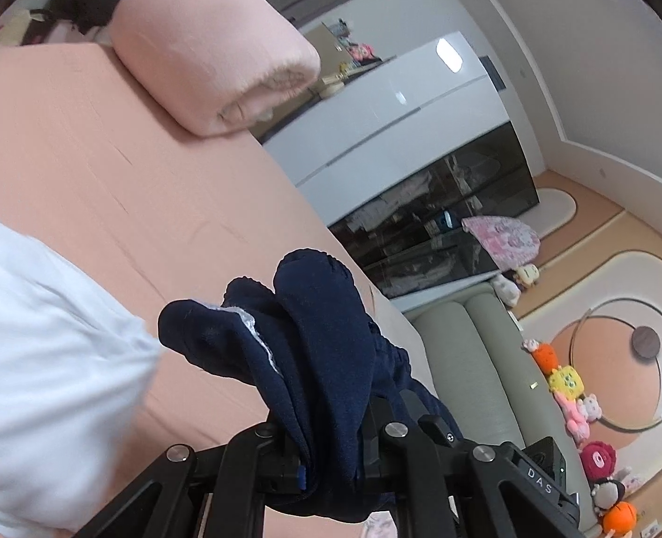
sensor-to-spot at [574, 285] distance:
1.44 m
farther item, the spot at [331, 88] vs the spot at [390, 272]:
the spot at [390, 272]
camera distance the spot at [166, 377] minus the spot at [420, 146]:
-1.58 m
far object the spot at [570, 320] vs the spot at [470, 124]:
the spot at [470, 124]
